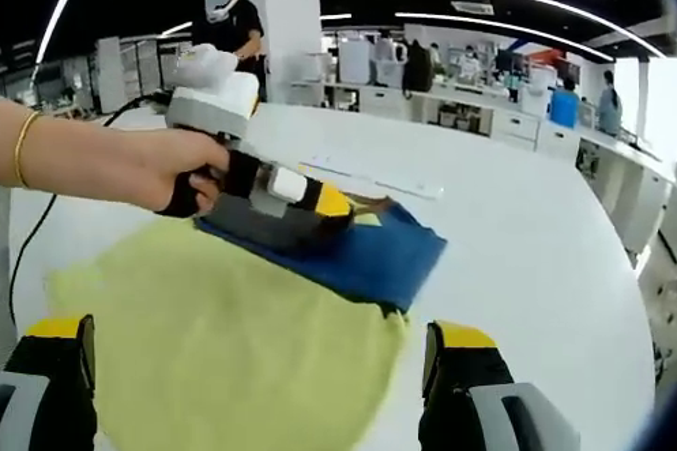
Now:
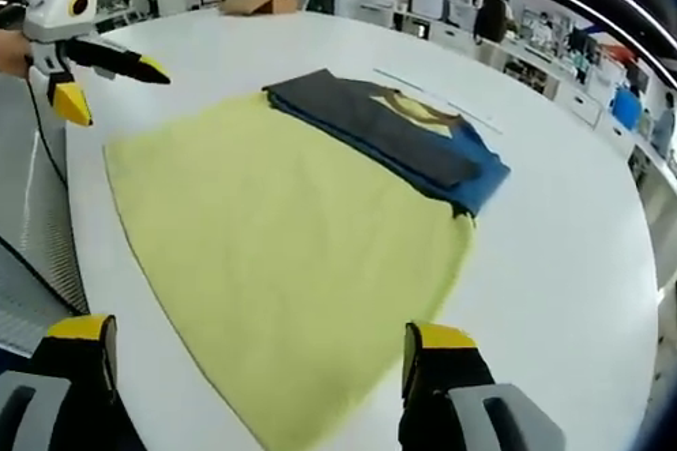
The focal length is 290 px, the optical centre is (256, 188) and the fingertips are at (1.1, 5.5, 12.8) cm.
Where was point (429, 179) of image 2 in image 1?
[355, 282]
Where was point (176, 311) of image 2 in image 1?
[124, 446]
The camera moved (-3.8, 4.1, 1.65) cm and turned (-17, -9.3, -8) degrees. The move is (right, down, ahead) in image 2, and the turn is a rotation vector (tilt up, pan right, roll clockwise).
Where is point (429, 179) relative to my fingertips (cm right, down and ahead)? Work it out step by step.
Match in image 1: (355, 282)
Lens distortion: too large to triangulate
Depth ≈ 25.2 cm
Right of the camera ≈ 17.3 cm
Down from the camera ≈ -0.9 cm
From the fingertips = (right, down, depth) - fingertips = (17.3, -0.9, 25.2) - (1.1, 5.5, 12.8) = (16.2, -6.4, 12.4) cm
Between the fingers? no
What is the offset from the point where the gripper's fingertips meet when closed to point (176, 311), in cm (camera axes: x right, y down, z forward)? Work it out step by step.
Match in image 1: (124, 446)
Lens distortion: too large to triangulate
Depth ≈ 17.0 cm
Right of the camera ≈ -5.1 cm
Down from the camera ≈ 7.9 cm
From the fingertips = (right, down, depth) - fingertips = (-5.1, 7.9, 17.0) - (1.1, 5.5, 12.8) = (-6.2, 2.4, 4.2) cm
Between the fingers? no
